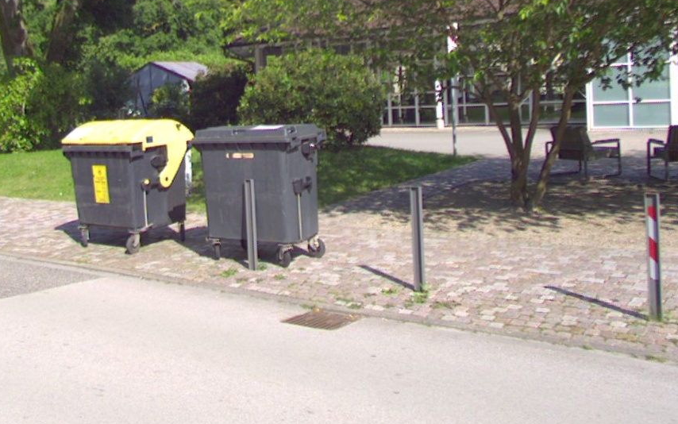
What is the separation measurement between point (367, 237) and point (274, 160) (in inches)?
72.9

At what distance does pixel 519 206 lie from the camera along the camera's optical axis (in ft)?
34.0

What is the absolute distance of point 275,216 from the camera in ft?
25.3

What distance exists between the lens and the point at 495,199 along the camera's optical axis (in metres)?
11.3

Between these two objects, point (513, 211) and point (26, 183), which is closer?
point (513, 211)

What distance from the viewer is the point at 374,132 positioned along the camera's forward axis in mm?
16274

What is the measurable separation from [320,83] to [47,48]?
10.3 metres

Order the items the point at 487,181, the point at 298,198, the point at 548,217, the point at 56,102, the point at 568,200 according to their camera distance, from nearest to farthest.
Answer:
the point at 298,198
the point at 548,217
the point at 568,200
the point at 487,181
the point at 56,102

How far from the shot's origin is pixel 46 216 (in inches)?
458

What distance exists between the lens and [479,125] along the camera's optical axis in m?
26.8

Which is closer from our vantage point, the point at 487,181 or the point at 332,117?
the point at 487,181

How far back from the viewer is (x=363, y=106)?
1517 centimetres

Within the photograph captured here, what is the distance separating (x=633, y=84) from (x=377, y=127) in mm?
6526

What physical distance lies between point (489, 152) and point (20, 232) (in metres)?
10.5

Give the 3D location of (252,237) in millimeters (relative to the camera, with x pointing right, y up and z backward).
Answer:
(-843, -249, -7752)

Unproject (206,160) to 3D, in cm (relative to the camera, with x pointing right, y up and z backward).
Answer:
(-134, 49, -794)

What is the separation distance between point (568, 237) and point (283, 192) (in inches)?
122

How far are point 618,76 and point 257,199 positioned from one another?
16.8ft

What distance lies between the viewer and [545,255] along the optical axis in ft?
26.7

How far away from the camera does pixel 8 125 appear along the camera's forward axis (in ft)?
70.0

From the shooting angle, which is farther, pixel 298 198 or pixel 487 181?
pixel 487 181

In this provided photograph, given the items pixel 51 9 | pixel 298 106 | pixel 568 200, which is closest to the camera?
pixel 568 200

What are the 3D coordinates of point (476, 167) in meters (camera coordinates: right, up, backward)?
(2.42, 0.80, -14.91)
